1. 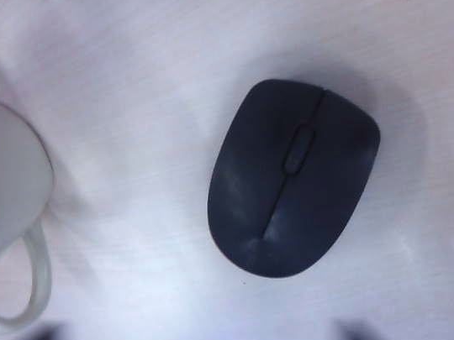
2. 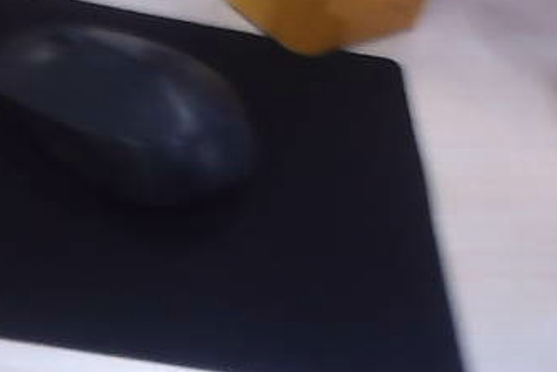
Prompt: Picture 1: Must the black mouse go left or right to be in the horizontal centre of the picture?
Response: left

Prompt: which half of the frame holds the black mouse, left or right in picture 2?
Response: left

